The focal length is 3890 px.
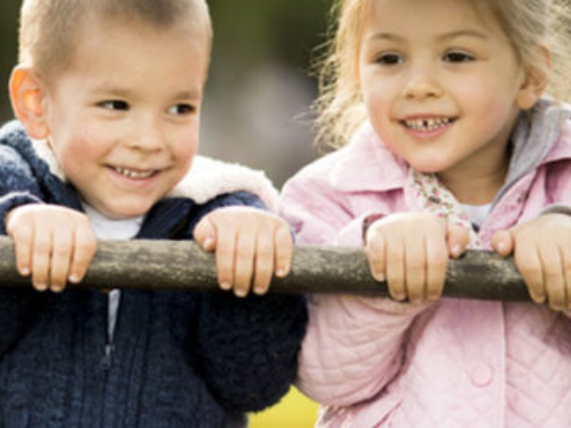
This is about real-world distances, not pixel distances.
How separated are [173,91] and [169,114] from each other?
4cm

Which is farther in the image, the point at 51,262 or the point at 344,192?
the point at 344,192

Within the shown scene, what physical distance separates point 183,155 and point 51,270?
0.70 m

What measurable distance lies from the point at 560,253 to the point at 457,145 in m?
0.75

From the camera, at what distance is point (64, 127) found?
18.4 feet

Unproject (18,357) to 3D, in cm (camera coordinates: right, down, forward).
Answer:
(-38, 20, 546)

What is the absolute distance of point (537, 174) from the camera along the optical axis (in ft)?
19.2

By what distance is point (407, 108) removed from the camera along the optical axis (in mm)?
5767

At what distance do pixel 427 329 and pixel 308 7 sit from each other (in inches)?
651

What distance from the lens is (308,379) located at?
18.1 feet

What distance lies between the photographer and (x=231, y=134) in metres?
38.9

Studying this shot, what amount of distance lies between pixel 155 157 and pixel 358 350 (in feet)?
1.31

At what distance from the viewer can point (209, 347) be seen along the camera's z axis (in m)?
5.42

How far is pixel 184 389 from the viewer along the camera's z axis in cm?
547

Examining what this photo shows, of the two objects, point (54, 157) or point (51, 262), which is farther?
point (54, 157)

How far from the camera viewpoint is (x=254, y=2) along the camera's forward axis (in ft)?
70.7

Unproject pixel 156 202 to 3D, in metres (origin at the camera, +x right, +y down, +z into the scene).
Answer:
(-0.19, -0.02, 5.62)

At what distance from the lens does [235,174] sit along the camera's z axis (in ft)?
18.4

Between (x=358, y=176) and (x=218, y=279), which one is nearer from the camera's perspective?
(x=218, y=279)

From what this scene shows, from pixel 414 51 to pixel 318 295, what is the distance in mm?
471

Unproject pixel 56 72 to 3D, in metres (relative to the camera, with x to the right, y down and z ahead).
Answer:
(-0.33, -0.21, 5.66)
